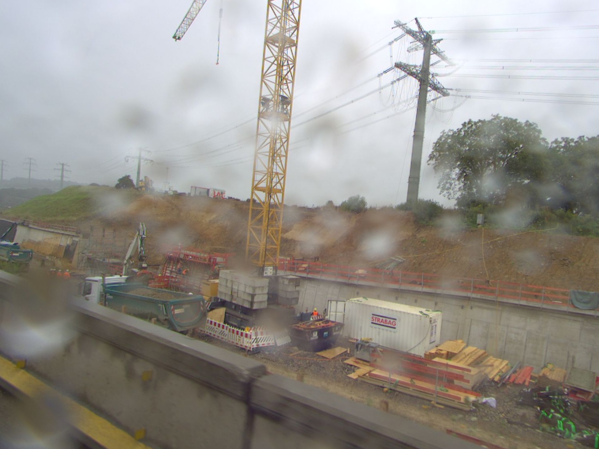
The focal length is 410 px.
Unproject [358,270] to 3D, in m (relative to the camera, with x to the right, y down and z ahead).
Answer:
(5.78, 4.32, 40.11)

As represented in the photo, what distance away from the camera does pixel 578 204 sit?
57.6m

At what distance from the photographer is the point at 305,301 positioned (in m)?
40.0

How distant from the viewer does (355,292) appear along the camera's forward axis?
121 feet

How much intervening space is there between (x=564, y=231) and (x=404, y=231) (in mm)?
24115

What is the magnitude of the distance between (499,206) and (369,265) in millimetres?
22526

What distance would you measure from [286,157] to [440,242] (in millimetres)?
20057

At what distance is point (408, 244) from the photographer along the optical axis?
42515 millimetres

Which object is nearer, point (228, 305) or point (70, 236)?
point (228, 305)

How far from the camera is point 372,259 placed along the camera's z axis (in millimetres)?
41809

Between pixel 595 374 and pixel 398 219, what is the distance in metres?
44.4

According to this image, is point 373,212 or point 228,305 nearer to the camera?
point 228,305

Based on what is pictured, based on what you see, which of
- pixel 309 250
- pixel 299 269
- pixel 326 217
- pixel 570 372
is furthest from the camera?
pixel 326 217

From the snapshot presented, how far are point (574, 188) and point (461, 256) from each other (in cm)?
2788

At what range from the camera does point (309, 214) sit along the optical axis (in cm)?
7914

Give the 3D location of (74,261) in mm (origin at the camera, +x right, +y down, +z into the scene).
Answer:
(-39718, 6358, 76980)

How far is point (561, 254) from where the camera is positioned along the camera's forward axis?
33790 mm

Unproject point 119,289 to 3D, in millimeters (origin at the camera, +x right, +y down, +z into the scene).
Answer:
(-10777, 3811, 25779)

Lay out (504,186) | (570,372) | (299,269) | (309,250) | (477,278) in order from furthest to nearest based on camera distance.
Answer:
(309,250), (504,186), (299,269), (477,278), (570,372)

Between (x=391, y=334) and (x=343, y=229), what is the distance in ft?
144

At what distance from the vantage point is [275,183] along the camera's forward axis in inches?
1191

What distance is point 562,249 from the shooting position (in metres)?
34.3

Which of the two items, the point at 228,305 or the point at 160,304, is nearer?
the point at 160,304
